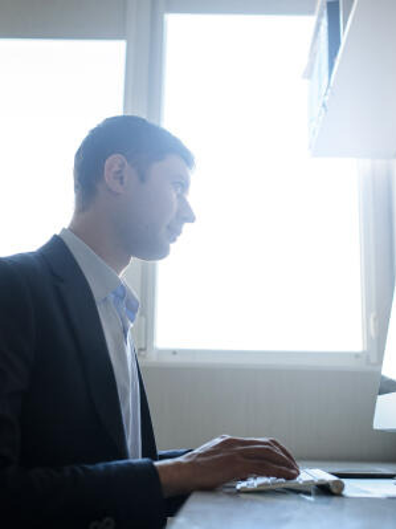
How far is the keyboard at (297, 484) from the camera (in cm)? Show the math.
Edges: (235, 484), (344, 486)
Physical span ≈ 14.2 cm
Span in the image = √((344 − 235)² + (486 − 484)²) = 109 px
Focal length ≈ 650 px
Distance = focal length × physical span / span in the image = 650 × 14.2 / 109 = 84.7 cm
